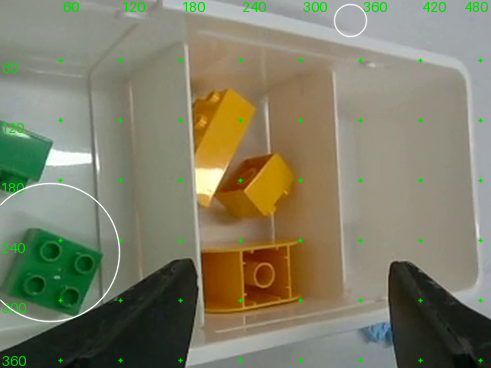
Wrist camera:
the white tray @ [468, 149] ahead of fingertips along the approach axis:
0.160 metres
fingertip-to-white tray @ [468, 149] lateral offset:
right: 0.095 metres
